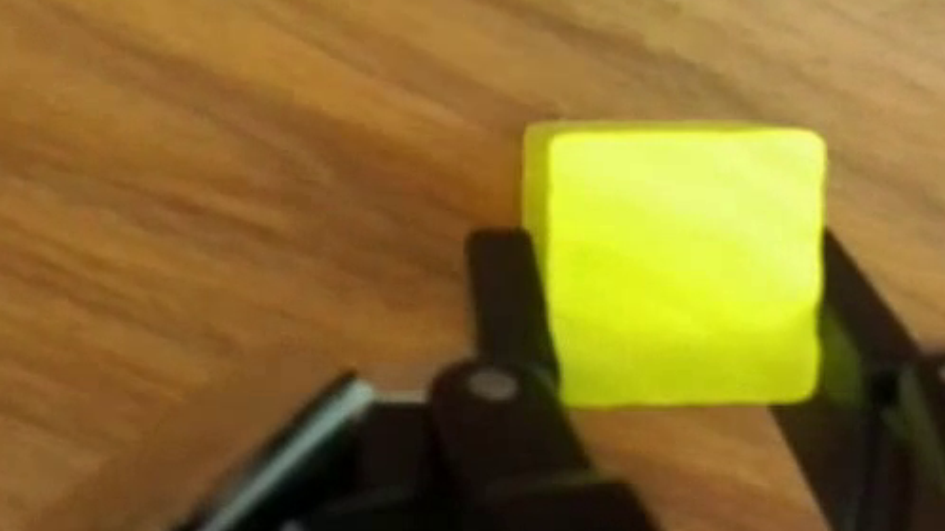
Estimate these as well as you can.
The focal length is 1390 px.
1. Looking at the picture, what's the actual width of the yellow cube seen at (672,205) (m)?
I'd estimate 0.031 metres.
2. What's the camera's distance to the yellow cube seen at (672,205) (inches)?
It's about 6.1 inches away.
